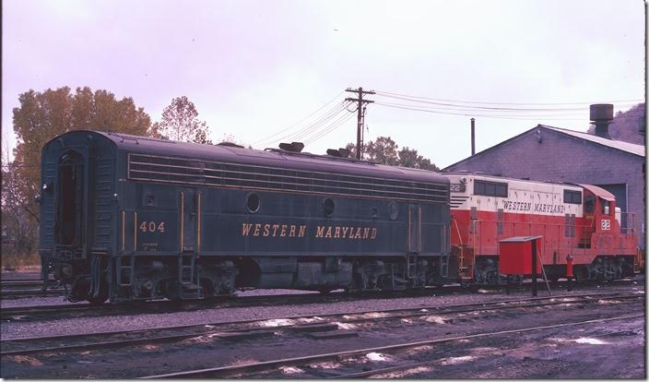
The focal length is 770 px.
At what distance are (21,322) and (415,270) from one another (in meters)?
12.7

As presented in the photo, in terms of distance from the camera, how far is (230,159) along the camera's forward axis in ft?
61.6

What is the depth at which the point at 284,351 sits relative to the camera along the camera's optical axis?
41.2 feet

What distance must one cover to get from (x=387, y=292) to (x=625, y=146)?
3045 cm

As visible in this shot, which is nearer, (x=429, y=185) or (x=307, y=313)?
(x=307, y=313)

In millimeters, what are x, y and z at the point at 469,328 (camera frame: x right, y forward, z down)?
(3051, 16156, 2876)

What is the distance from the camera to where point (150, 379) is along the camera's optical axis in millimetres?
9125

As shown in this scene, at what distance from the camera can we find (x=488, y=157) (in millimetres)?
52688

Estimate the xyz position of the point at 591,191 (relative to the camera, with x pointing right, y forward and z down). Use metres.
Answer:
(11.13, 32.06, 0.02)

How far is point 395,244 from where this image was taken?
23.2 meters

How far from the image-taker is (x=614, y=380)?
1048 centimetres

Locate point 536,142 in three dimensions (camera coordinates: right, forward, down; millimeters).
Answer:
(13792, 50125, -3155)

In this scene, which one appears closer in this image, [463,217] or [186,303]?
[186,303]

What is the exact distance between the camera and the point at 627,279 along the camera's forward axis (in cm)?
3572

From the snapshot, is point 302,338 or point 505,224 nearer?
point 302,338

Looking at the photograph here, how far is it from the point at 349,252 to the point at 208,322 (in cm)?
752

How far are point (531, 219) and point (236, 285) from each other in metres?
14.0

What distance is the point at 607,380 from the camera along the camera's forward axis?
10477 millimetres

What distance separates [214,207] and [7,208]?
1256 inches

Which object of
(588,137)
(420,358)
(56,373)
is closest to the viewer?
(56,373)

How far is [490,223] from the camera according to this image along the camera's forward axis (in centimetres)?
2697

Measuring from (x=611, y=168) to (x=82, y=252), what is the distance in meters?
37.2

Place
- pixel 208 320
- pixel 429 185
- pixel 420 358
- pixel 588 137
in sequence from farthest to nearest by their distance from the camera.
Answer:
pixel 588 137 > pixel 429 185 > pixel 208 320 > pixel 420 358
